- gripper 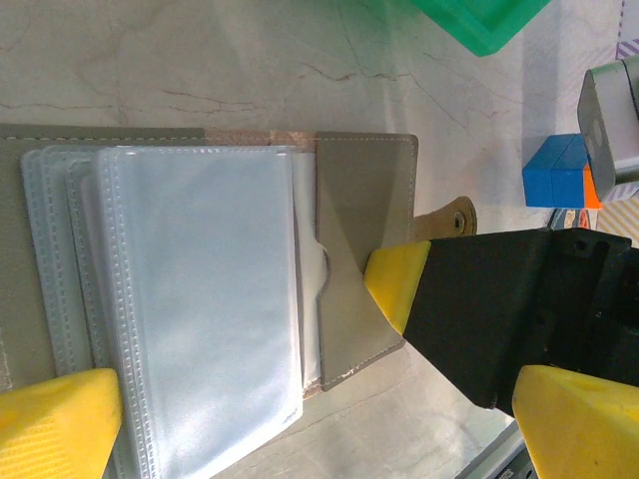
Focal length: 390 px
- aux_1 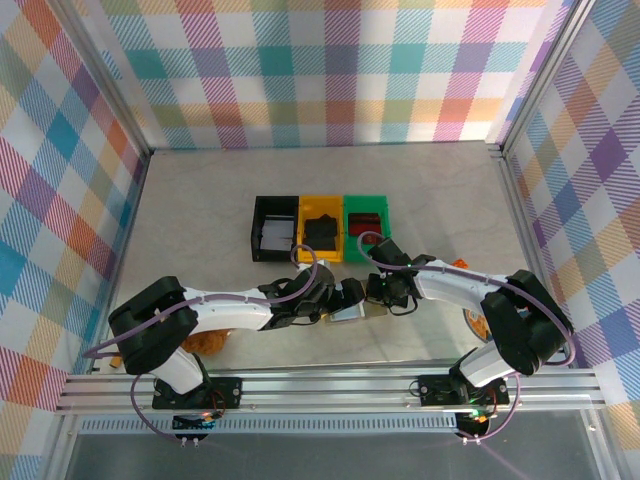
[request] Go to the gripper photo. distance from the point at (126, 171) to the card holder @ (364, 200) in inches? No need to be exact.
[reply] around 4 inches
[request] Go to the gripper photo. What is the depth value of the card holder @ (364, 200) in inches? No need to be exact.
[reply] around 7 inches
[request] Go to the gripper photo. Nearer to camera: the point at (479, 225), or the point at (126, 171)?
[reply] the point at (126, 171)
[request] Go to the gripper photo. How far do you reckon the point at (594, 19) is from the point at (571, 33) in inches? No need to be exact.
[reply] around 3 inches
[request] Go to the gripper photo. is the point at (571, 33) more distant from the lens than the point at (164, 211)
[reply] yes
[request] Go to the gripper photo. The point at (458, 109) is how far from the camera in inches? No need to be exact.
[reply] around 9 inches
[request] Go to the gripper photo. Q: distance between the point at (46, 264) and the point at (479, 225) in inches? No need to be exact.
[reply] around 9 inches
